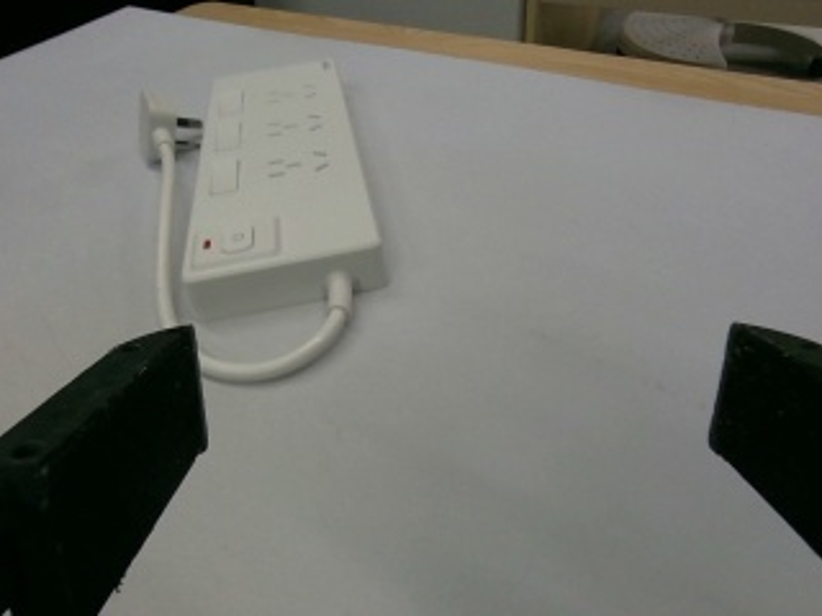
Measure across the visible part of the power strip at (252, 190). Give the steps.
Real size: about 8.2 cm
Endpoints: (193, 202), (360, 171)
Size in pixels = sqrt((360 - 193)^2 + (202 - 171)^2) = 170 px
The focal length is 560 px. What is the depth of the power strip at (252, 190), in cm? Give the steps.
Depth = focal length * real size / size in pixels = 560 * 8.2 / 170 = 27.0 cm
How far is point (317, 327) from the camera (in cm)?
23.7
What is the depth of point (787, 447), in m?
0.079
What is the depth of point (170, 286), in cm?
25.3
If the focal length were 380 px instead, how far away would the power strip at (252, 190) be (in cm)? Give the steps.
Depth = focal length * real size / size in pixels = 380 * 8.2 / 170 = 18.3 cm
